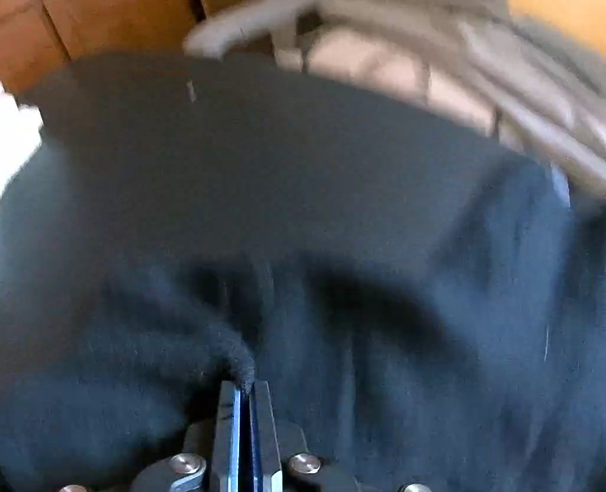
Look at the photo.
Tell me the distance from the viewpoint to the surface at (12, 66). I need it in cm.
=> 62.0
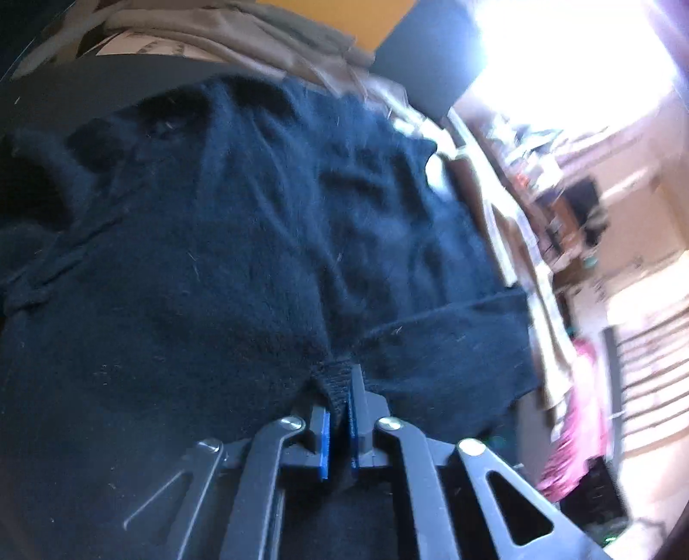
Tell me the distance from the viewpoint to the surface at (428, 121). I need it in cm.
=> 66.7
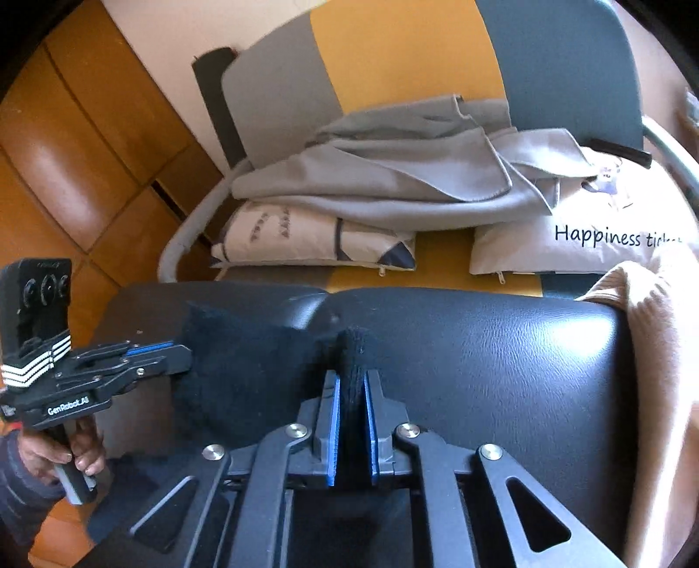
Tell me the distance from the viewpoint to the surface at (391, 354). I need it in cm.
=> 17.2
